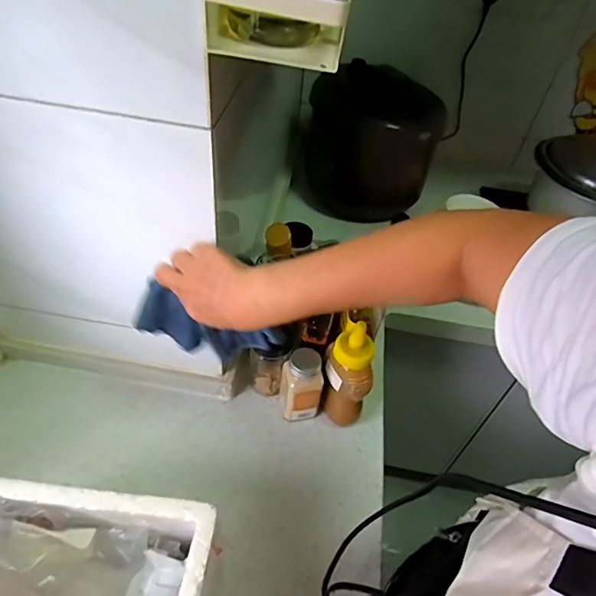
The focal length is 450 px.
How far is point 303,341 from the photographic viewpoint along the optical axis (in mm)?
637

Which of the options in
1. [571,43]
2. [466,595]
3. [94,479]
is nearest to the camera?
[466,595]

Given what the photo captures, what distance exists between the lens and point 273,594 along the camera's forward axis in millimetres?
510

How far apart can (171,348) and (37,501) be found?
28.2 centimetres

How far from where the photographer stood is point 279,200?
3.408ft

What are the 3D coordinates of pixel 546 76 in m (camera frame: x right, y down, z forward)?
(0.594, -0.530, 1.077)

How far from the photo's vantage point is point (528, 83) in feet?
3.59

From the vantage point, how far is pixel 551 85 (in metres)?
1.09

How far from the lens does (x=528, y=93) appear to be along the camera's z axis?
3.666 ft

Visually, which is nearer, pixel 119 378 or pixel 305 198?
pixel 119 378

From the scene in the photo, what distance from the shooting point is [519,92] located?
1.13 m

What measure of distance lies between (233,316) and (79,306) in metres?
0.28

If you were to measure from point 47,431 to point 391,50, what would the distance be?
3.671 ft

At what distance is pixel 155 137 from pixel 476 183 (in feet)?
3.54

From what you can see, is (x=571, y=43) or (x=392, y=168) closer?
(x=392, y=168)

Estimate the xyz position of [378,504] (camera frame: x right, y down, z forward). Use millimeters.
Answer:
(104, 269, 588)

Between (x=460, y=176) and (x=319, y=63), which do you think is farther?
(x=460, y=176)

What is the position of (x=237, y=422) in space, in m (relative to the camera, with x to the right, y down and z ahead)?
(-0.087, 0.181, 0.656)

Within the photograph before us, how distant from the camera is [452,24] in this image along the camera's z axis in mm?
1004

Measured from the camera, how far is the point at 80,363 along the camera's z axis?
0.69 m

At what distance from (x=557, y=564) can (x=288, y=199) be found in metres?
0.93

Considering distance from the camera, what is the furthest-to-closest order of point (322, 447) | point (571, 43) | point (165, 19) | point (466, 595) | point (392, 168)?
1. point (571, 43)
2. point (392, 168)
3. point (322, 447)
4. point (165, 19)
5. point (466, 595)

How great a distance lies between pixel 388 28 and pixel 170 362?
3.130 feet
